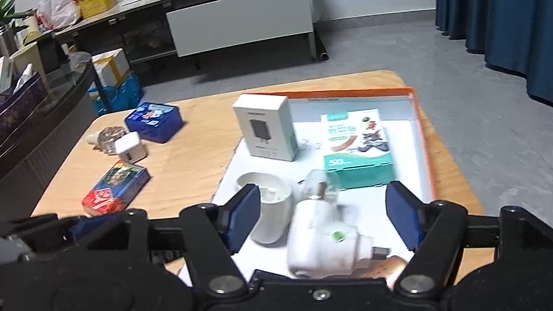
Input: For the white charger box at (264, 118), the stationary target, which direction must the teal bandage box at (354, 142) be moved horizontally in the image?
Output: left
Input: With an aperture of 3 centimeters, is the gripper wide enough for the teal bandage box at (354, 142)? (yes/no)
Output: no
